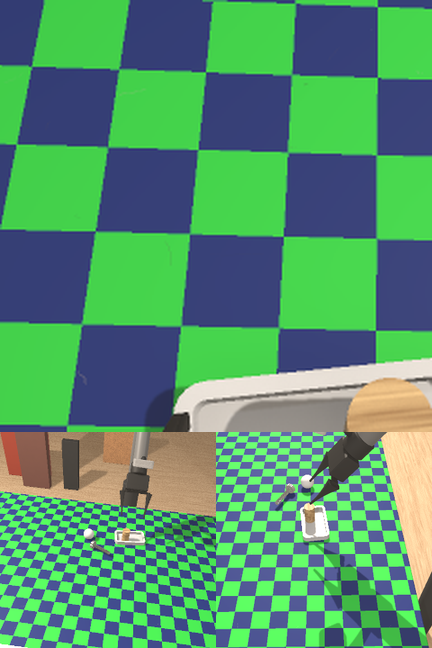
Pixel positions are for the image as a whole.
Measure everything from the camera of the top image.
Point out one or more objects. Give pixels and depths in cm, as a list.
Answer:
- cylinder (387, 425): 22.4 cm

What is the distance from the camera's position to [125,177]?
32.5 cm

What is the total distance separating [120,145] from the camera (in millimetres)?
331

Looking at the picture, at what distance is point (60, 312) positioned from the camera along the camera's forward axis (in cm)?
30.7

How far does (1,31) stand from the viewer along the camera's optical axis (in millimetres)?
360

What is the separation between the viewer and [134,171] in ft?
1.067

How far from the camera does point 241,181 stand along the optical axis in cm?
31.7

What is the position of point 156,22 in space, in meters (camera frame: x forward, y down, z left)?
(0.351, -0.089, 0.026)

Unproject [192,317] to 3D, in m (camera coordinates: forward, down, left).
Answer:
(0.299, 0.040, 0.009)

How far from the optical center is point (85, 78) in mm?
345

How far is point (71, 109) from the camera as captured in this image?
340 mm
